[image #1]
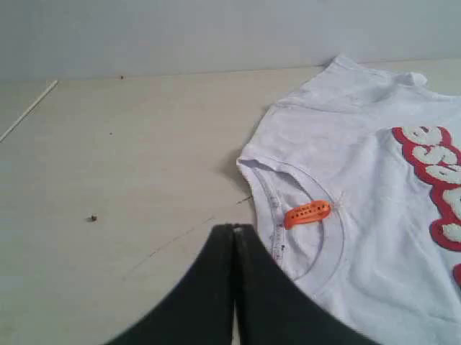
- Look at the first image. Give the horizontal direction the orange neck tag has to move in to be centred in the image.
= left
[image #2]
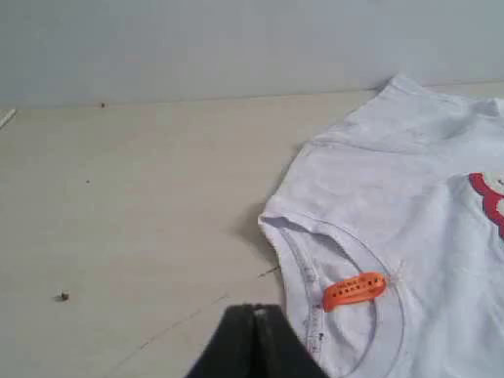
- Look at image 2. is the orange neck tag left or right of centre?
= right
